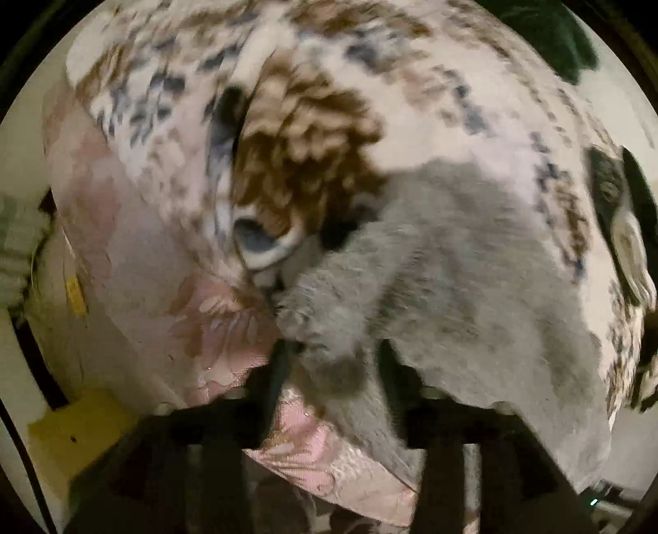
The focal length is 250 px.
between the surface at [510, 137] and the surface at [467, 300] which is further from camera -> the surface at [510, 137]
Taking depth into account, what's the distance between the surface at [498, 280] and the surface at [449, 346]? -> 0.065 m
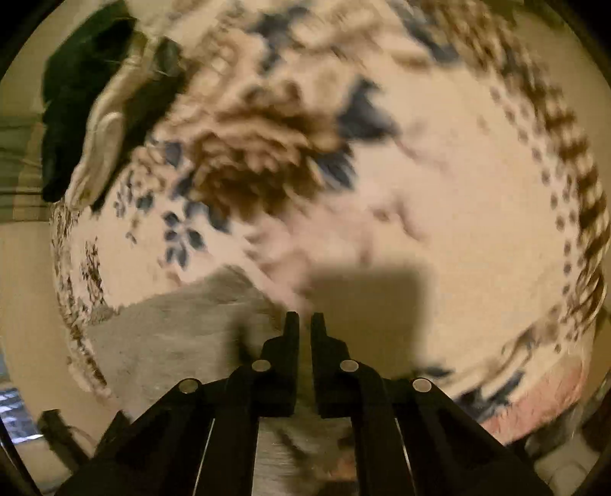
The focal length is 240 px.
between the surface at [116, 306] and the surface at [301, 97] which is further from camera -> the surface at [116, 306]
Taking depth into account, what's the distance between the surface at [301, 97] and the surface at [392, 211]? -> 0.099 m
